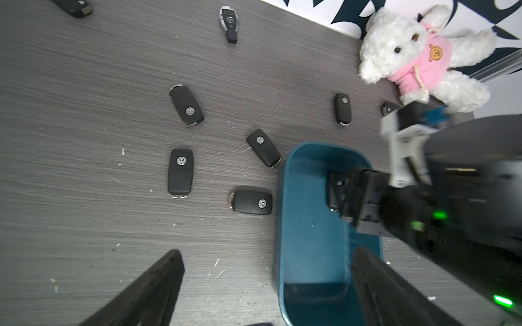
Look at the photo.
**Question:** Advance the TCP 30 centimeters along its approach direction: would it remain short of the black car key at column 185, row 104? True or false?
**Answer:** false

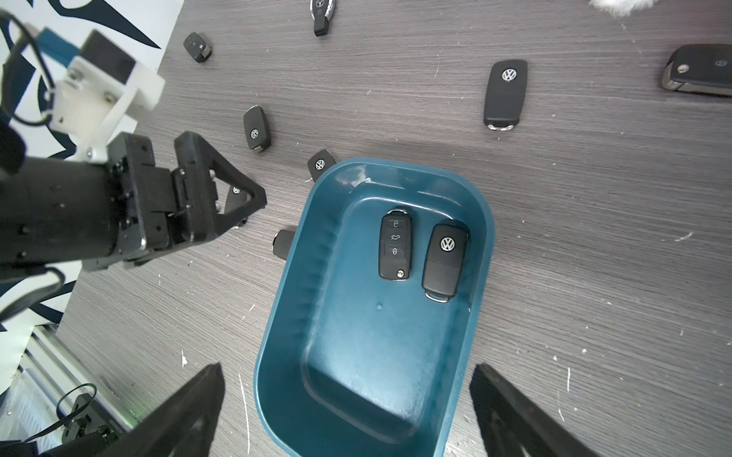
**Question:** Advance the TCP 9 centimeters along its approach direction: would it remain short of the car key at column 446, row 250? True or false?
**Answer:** true

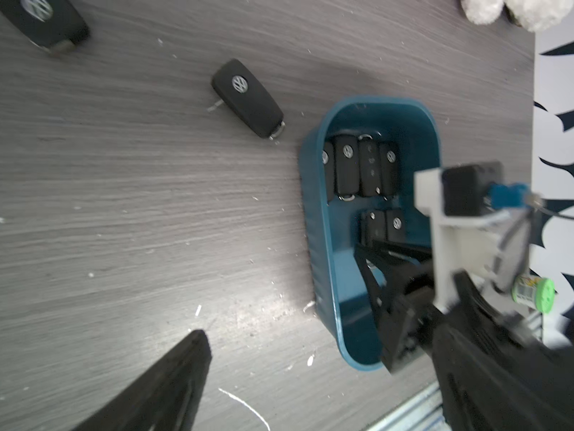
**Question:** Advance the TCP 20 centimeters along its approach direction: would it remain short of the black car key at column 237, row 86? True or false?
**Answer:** false

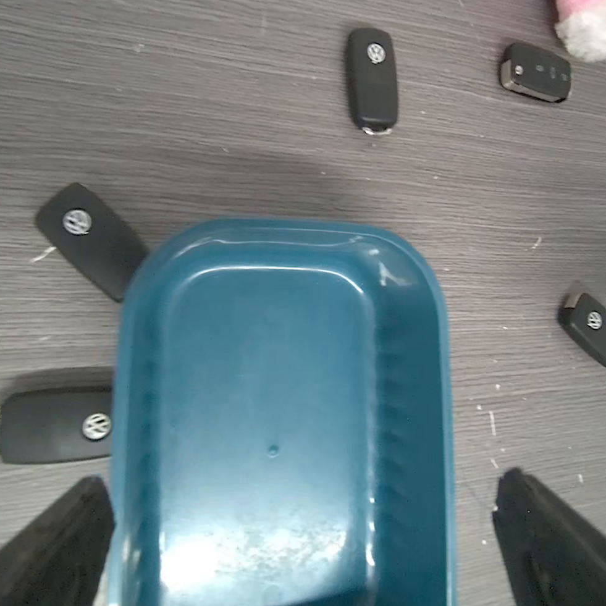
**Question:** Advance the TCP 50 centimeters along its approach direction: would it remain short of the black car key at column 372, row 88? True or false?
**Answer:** false

